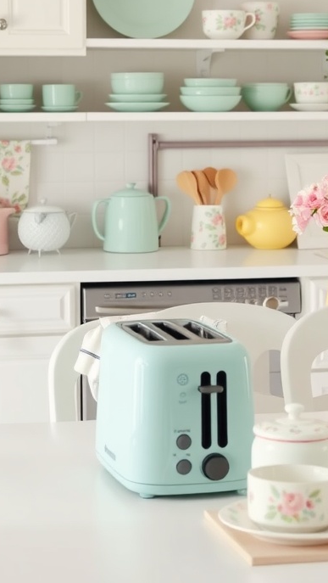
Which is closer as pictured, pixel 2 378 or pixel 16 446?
pixel 16 446

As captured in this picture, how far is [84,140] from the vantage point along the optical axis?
12.6 ft

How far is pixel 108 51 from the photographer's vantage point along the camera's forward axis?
3.81m

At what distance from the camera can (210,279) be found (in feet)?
11.0

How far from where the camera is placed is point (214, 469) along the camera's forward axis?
4.59ft

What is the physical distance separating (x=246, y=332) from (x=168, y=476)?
0.80 metres

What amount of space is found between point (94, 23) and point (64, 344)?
201 centimetres

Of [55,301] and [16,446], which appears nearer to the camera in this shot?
[16,446]

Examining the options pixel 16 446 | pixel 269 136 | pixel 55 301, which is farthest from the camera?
pixel 269 136

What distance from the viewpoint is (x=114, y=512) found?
1347mm

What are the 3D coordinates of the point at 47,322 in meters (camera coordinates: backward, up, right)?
(-3.27, -0.09, -0.34)

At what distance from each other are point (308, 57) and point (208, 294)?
110 cm

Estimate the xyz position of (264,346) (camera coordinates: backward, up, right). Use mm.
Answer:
(-2181, -108, 199)

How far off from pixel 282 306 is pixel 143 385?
2.02m

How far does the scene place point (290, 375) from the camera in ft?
6.77

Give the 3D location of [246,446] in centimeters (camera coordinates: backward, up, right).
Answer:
(-142, -20, 11)

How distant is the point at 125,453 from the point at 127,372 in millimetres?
103

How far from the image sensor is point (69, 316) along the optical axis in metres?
3.29

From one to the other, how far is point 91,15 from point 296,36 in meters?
0.70

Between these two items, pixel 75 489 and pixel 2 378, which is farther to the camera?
pixel 2 378

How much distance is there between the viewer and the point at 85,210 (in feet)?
12.7

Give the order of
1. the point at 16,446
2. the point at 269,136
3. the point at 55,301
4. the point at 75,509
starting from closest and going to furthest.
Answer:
the point at 75,509 → the point at 16,446 → the point at 55,301 → the point at 269,136

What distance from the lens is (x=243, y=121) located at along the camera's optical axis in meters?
3.92
